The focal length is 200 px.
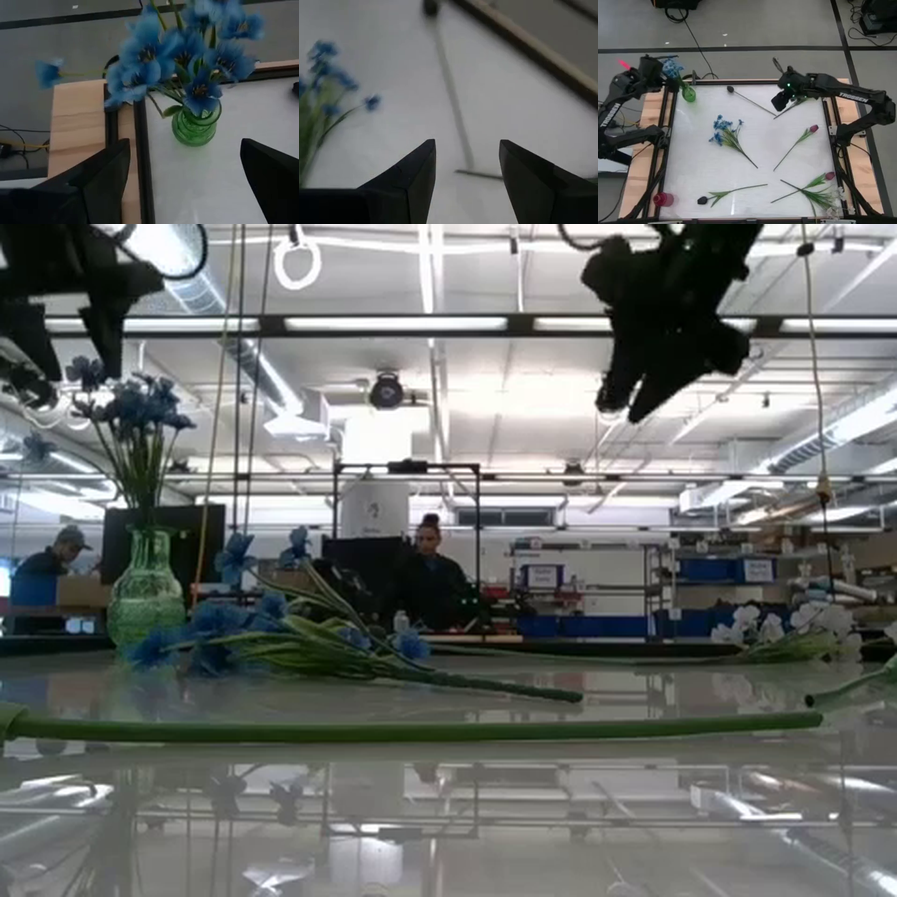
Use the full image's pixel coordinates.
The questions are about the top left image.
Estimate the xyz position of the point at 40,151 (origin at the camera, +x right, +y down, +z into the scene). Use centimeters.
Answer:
(-64.2, 23.1, 124.9)

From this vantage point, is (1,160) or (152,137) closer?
(152,137)

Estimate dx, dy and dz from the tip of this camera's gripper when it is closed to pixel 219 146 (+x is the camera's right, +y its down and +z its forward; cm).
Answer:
(11.2, 4.5, 26.2)

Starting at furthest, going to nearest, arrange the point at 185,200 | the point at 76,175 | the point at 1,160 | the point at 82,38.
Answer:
the point at 82,38 > the point at 1,160 > the point at 185,200 > the point at 76,175

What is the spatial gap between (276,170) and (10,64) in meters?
1.777

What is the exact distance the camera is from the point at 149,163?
0.374 m

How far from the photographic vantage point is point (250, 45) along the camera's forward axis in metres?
1.374

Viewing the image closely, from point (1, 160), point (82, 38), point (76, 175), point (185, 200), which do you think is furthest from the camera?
point (82, 38)

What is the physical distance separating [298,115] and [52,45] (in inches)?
62.18

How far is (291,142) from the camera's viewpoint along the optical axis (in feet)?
1.170

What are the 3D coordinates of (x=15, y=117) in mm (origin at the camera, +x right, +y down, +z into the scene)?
(-850, 34, 1361)

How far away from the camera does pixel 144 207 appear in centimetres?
34.4

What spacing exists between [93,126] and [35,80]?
125.6cm

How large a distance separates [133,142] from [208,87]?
0.215 m

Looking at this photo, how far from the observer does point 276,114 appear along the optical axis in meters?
0.375

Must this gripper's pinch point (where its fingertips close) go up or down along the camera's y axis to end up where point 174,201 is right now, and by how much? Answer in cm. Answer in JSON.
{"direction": "down", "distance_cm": 13.7}

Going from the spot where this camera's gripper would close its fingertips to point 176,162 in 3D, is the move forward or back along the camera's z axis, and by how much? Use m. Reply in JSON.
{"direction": "forward", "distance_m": 0.262}

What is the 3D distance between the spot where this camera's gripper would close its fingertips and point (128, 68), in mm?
116

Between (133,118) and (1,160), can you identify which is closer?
(133,118)

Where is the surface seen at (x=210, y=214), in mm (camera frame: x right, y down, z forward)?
(106, 178, 336)

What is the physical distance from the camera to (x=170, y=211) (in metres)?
0.346

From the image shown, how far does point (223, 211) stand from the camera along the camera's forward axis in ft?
1.100

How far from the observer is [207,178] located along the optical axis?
355 mm

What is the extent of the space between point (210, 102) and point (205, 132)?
110 millimetres

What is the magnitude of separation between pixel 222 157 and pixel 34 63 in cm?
151.1

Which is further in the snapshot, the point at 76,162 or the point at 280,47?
the point at 280,47

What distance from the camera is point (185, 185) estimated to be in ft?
1.167
